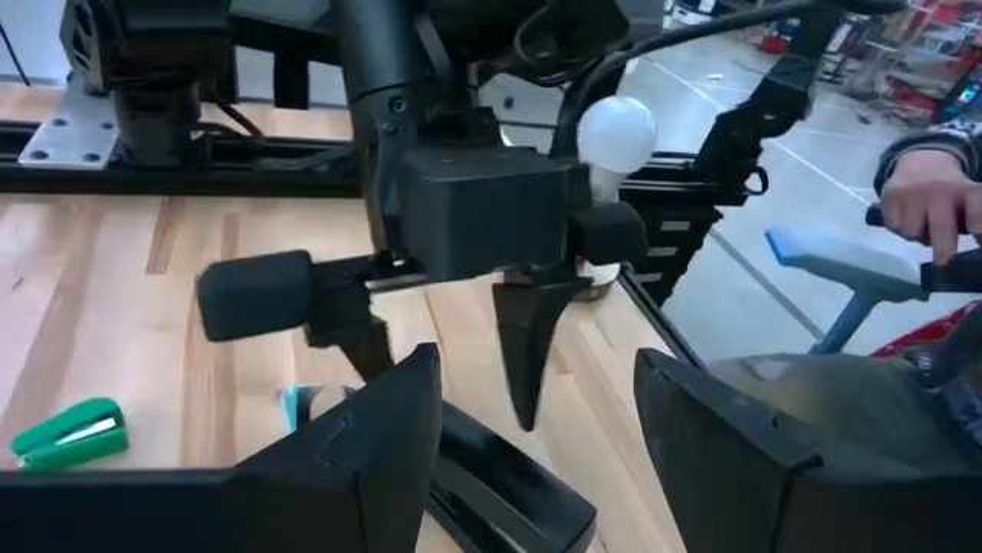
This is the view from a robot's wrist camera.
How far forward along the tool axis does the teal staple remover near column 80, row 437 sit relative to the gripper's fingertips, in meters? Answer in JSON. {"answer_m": 0.087}
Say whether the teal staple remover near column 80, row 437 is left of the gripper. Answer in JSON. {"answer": true}
